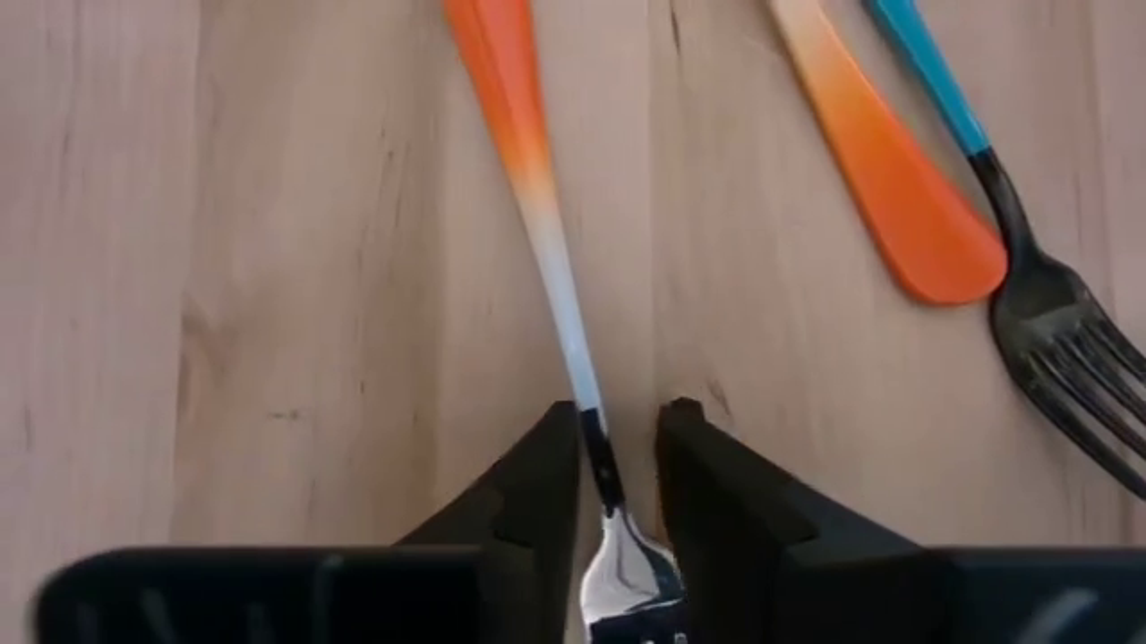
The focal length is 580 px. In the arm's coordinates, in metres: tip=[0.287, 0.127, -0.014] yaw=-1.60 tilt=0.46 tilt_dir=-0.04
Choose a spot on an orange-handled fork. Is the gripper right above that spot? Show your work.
Orange-handled fork: pixel (631, 582)
Spot straight below the gripper: (626, 425)
Error right in the image ≈ 0.001 m
Error up in the image ≈ -0.027 m
Image right, in the arm's axes = (cos(yaw), sin(yaw)) = (cos(-1.60), sin(-1.60)) = (-0.029, -1.000)
Image up, in the arm's axes = (-sin(yaw), cos(yaw)) = (1.000, -0.029)
Move = error right × image right + error up × image up = 0.001 × (-0.029, -1.000) + (-0.027) × (1.000, -0.029) = (-0.027, 0.000) m
Target = tip + move = (0.287, 0.127) + (-0.027, 0.000) = (0.260, 0.127) m
Length of the move = √((-0.027)² + 0.000²) = 0.027 m
Lined up (within 0.02 m)? 0.027 ≥ 0.02, so no
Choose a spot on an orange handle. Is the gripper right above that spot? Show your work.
Orange handle: pixel (944, 256)
Spot straight below the gripper: (626, 425)
Error right in the image ≈ 0.060 m
Error up in the image ≈ 0.033 m
Image right, in the arm's axes = (cos(yaw), sin(yaw)) = (cos(-1.60), sin(-1.60)) = (-0.029, -1.000)
Image up, in the arm's axes = (-sin(yaw), cos(yaw)) = (1.000, -0.029)
Move = error right × image right + error up × image up = 0.060 × (-0.029, -1.000) + 0.033 × (1.000, -0.029) = (0.031, -0.061) m
Target = tip + move = (0.287, 0.127) + (0.031, -0.061) = (0.318, 0.066) m
Length of the move = √(0.031² + (-0.061)²) = 0.068 m
Lined up (within 0.02 m)? 0.068 ≥ 0.02, so no
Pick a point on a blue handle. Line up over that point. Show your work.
Blue handle: pixel (921, 54)
Spot straight below the gripper: (626, 425)
Error right in the image ≈ 0.058 m
Error up in the image ≈ 0.072 m
Image right, in the arm's axes = (cos(yaw), sin(yaw)) = (cos(-1.60), sin(-1.60)) = (-0.029, -1.000)
Image up, in the arm's axes = (-sin(yaw), cos(yaw)) = (1.000, -0.029)
Move = error right × image right + error up × image up = 0.058 × (-0.029, -1.000) + 0.072 × (1.000, -0.029) = (0.070, -0.060) m
Target = tip + move = (0.287, 0.127) + (0.070, -0.060) = (0.357, 0.067) m
Length of the move = √(0.070² + (-0.060)²) = 0.092 m
Already lined up (within 0.02 m)? 0.092 ≥ 0.02, so no
